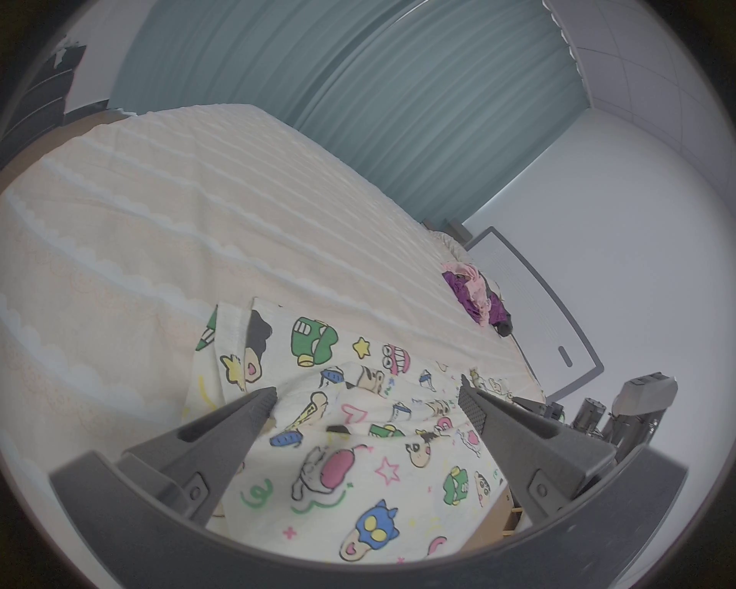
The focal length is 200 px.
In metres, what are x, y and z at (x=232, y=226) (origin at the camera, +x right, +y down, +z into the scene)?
(-0.152, -0.077, 0.192)

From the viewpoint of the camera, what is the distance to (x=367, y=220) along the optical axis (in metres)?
0.54

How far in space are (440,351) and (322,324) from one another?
0.25 metres

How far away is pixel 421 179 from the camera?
1.50 meters

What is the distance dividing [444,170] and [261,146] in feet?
5.15

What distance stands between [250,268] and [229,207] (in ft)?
0.34

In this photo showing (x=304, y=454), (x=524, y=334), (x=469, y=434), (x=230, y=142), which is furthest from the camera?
(x=524, y=334)

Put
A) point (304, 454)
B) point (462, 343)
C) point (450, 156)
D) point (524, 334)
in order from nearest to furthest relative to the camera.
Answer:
1. point (304, 454)
2. point (462, 343)
3. point (524, 334)
4. point (450, 156)

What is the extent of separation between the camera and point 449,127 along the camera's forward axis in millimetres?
1173

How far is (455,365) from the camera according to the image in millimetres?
358

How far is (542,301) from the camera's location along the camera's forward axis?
1133mm

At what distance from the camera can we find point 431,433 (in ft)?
0.61

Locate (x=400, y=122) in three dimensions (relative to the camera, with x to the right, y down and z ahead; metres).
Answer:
(0.241, -1.225, 1.123)

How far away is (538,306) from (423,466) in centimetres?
154.8

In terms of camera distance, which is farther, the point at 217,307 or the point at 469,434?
the point at 469,434

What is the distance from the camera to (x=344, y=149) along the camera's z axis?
122.4 cm

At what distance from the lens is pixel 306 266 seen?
0.791 ft

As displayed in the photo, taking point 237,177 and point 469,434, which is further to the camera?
point 237,177

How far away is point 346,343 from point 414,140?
1.64 m

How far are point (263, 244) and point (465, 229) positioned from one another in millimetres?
2077

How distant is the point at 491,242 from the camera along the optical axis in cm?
158.1

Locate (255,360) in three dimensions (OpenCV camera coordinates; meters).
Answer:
(-0.083, 0.049, 0.131)

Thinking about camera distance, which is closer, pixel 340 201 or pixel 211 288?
pixel 211 288
